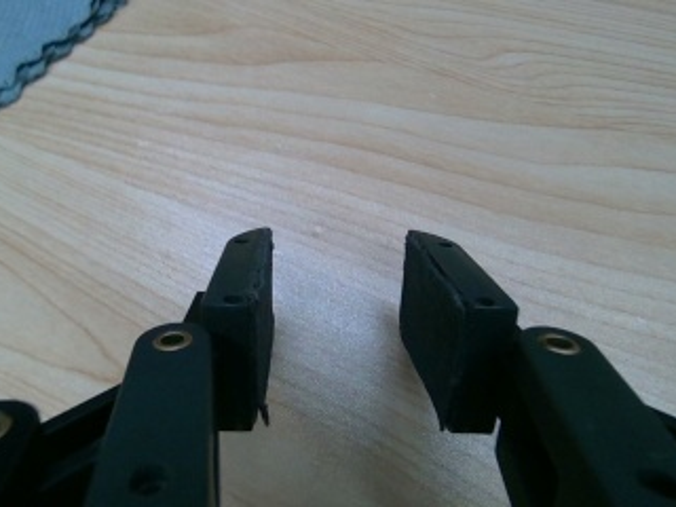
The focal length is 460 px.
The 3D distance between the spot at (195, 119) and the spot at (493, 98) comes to 10.0cm.
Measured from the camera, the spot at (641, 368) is 11.1cm away.
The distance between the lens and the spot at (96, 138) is 14.2cm.
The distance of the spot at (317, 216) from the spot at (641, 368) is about 8.6cm.
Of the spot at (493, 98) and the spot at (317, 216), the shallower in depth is the spot at (317, 216).
